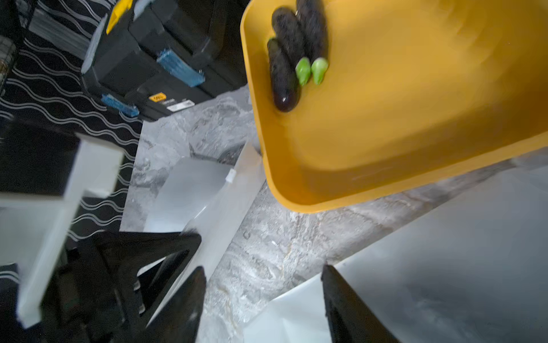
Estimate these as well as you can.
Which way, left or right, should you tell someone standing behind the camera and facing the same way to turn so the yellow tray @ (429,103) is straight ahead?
right
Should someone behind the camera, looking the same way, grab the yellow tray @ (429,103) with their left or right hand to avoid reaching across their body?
right
